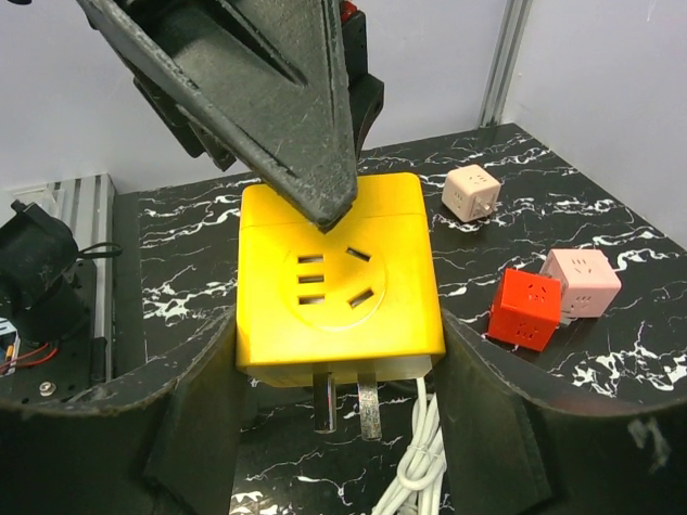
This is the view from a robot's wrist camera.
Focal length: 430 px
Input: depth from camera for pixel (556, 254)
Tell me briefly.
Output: The distance between the lens and pixel (556, 254) is 48.3 cm.
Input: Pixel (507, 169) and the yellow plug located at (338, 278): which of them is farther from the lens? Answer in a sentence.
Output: When pixel (507, 169) and the yellow plug located at (338, 278) are compared by camera distance, the farther is pixel (507, 169).
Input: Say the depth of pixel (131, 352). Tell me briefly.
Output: The depth of pixel (131, 352) is 45.5 cm.
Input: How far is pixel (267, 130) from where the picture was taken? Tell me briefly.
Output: From the lens, pixel (267, 130) is about 10.1 cm away.
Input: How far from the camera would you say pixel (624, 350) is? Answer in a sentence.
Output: By my estimate, pixel (624, 350) is 45.9 cm from the camera.
